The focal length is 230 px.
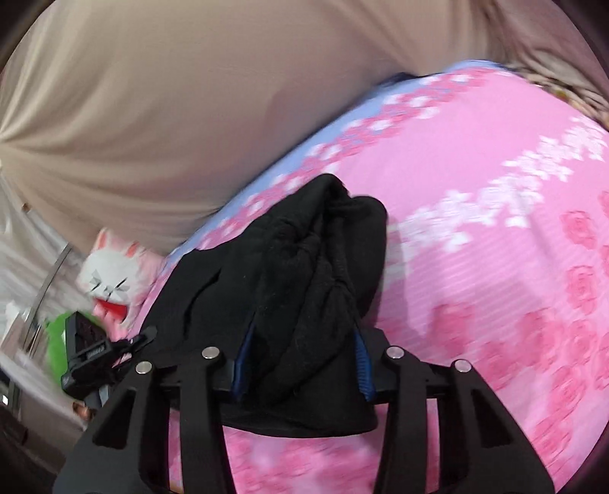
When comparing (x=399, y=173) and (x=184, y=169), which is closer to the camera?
(x=399, y=173)

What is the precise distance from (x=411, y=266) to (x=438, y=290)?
3.3 centimetres

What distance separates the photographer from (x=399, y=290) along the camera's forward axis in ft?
0.565

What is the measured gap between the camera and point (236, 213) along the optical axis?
1.831 feet

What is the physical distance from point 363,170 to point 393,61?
0.321 metres

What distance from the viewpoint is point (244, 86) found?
14.80 inches

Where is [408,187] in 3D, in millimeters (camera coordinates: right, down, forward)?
(115, -70, 229)

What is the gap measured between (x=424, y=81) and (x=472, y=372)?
53.0 centimetres

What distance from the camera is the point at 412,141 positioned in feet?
0.894

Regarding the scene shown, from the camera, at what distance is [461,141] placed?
0.209m

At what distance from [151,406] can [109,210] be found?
0.890 meters

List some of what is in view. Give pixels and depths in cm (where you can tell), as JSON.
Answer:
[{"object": "white bunny pillow", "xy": [110, 277], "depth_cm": 71.1}, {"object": "green cushion", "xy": [57, 342]}, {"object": "pants", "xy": [305, 274]}]

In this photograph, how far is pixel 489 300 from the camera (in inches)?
4.60

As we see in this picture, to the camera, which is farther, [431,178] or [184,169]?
[184,169]

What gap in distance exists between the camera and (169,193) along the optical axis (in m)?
0.592

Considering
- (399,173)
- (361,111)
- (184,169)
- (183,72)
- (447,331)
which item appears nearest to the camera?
(447,331)

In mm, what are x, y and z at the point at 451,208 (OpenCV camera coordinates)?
(133, -39, 177)

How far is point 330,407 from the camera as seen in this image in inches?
3.71
